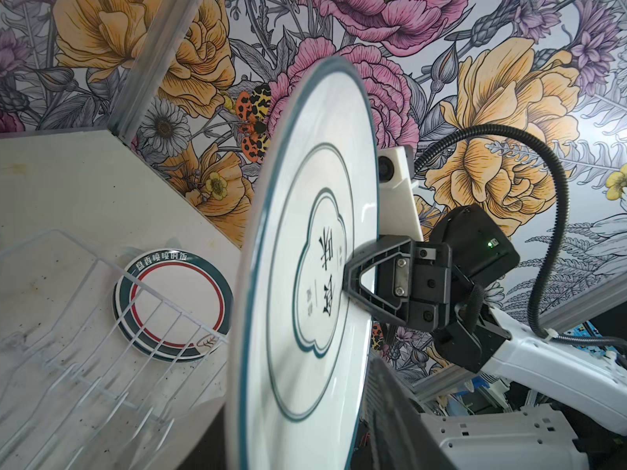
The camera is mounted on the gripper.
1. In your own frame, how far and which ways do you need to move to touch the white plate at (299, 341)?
Left by 6 millimeters, up by 6 millimeters, forward by 10 millimeters
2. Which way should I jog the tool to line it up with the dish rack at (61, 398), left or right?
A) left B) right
A)
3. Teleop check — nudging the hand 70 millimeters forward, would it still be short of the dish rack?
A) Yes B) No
A)
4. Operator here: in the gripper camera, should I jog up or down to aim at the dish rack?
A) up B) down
B)
